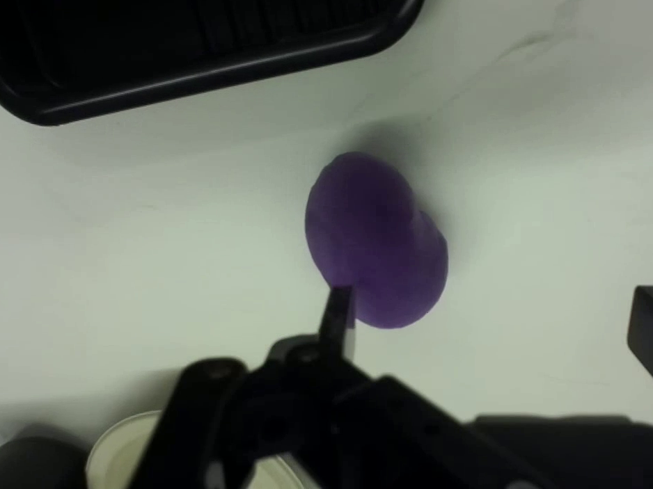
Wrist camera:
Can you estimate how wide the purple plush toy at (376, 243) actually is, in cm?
roughly 5.5 centimeters
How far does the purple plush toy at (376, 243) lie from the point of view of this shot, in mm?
roughly 223 millimeters
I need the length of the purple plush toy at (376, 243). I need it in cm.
roughly 8.5 centimeters
